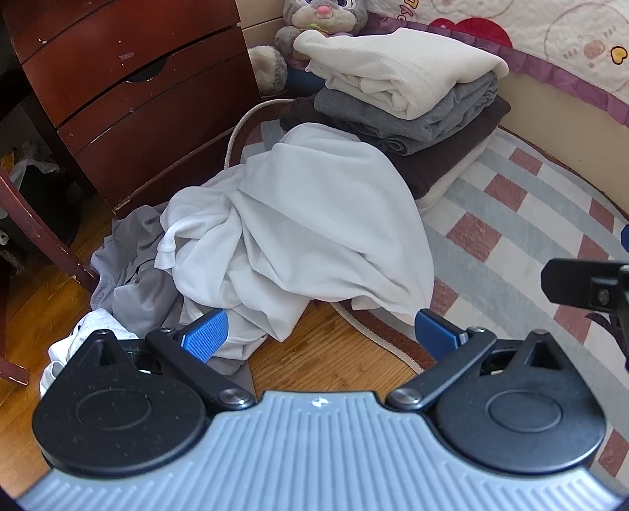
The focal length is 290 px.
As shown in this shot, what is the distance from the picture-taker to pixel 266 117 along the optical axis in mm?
493

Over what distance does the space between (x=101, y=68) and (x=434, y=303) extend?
55.4cm

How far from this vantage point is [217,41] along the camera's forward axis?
1.201 feet

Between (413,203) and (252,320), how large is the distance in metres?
0.206

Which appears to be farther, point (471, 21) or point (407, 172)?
point (471, 21)

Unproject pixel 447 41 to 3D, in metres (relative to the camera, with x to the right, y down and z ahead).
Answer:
(0.172, -0.274, 0.290)

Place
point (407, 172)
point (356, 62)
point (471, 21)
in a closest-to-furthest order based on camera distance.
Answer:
point (356, 62), point (407, 172), point (471, 21)

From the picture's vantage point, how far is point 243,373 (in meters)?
0.293

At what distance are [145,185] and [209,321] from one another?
43.1 cm

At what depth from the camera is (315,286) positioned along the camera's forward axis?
0.269 meters

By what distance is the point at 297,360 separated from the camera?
30.8 centimetres

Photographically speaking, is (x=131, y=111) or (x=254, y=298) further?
(x=131, y=111)

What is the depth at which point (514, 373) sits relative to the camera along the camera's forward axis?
61 mm

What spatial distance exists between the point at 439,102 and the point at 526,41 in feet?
1.138

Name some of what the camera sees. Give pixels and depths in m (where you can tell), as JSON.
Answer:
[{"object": "rumpled grey garment", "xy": [130, 271]}, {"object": "crumpled white garment", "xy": [291, 232], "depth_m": 0.287}, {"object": "checked rug", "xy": [511, 219], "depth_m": 0.381}, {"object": "wooden floor", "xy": [326, 346], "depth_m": 0.314}]

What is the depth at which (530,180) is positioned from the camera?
0.427m

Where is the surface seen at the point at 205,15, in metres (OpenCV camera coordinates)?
(-0.177, -0.360, 0.320)

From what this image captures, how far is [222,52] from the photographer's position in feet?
1.262
